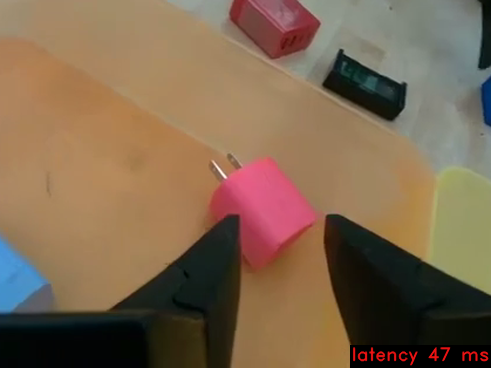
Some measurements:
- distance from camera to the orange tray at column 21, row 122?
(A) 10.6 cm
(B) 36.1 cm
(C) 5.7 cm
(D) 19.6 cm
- (D) 19.6 cm
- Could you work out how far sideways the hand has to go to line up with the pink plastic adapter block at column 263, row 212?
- Left by 0.3 cm.
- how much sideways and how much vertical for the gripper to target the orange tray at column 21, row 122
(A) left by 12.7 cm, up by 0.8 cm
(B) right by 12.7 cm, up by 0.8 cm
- (A) left by 12.7 cm, up by 0.8 cm
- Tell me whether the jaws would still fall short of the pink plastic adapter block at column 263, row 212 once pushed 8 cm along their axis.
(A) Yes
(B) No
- (B) No
